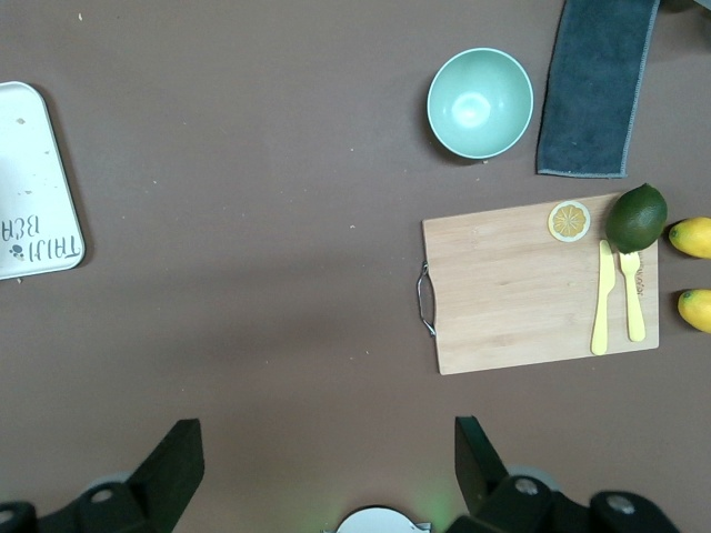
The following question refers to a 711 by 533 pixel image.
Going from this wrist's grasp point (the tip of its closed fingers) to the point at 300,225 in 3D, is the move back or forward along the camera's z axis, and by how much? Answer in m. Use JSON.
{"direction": "forward", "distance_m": 0.462}

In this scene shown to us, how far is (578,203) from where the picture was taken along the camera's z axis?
60.4 centimetres

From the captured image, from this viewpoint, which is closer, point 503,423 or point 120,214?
point 120,214

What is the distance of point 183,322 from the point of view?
65.7cm

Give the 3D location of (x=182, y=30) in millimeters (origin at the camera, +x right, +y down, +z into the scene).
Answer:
(-239, -324, 580)

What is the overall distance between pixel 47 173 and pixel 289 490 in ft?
2.015

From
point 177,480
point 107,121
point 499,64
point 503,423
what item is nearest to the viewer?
point 177,480

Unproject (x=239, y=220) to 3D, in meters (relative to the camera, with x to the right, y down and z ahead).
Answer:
(-0.173, -0.070, 0.626)

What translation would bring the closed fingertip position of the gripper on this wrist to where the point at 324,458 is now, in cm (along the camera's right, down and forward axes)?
(-4.3, 24.9, 53.2)

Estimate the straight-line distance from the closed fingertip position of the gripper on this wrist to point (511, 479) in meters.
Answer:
0.074

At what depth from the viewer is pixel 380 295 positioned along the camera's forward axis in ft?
2.108

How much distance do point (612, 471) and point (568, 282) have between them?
0.332m

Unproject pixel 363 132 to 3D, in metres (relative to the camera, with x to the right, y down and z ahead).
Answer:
(0.008, -0.189, 0.600)

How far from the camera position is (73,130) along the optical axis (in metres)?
0.608

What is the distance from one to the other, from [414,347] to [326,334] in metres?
0.137

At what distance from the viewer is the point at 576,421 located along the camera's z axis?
26.52 inches

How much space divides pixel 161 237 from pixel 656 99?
0.726 meters

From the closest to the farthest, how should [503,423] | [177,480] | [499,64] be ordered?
1. [177,480]
2. [499,64]
3. [503,423]

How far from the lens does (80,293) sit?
0.652 metres

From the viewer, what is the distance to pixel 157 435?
69.5 centimetres

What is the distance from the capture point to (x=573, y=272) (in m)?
0.622

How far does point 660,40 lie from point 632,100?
82 millimetres

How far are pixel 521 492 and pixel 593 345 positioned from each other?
622 mm

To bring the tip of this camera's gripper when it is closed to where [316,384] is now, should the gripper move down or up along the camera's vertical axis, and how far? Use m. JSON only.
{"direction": "down", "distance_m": 0.123}

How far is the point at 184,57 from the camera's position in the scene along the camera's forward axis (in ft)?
1.924

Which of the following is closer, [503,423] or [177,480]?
[177,480]
